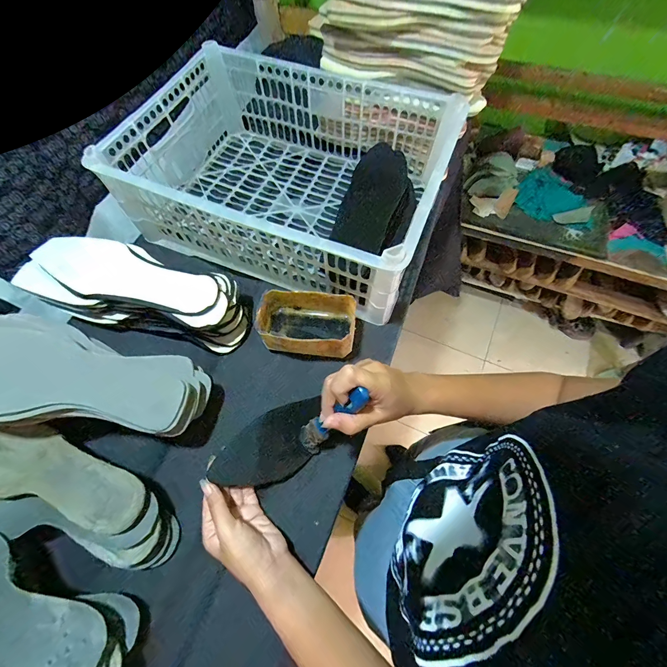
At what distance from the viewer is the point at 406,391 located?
30.0cm

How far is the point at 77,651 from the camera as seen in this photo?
26.0 centimetres

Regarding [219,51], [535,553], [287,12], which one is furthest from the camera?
[287,12]

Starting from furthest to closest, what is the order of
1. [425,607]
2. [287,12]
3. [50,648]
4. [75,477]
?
[287,12]
[75,477]
[50,648]
[425,607]

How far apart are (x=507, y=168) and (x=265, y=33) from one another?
750 millimetres

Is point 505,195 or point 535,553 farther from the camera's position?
point 505,195

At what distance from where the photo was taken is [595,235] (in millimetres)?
820

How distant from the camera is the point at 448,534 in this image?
0.252 m

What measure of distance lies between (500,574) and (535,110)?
973mm

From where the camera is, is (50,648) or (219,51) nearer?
(50,648)

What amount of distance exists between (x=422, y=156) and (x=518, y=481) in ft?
1.700

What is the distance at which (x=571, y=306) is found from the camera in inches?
45.85

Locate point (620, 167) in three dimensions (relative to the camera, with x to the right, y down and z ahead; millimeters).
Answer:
(779, -450, 831)

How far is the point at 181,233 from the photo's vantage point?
0.473 m

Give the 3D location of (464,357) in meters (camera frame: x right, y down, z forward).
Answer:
(0.583, 0.106, 1.362)

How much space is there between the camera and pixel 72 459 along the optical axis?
0.336 meters

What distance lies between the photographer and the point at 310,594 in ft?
0.967

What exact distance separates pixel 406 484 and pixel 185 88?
26.16 inches

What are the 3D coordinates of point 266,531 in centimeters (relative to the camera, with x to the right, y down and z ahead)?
(-7.1, 20.8, 32.2)

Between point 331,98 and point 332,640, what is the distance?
27.12 inches

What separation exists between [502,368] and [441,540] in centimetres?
127.5

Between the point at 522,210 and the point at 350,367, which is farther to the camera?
the point at 522,210

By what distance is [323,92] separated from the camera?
0.483 meters
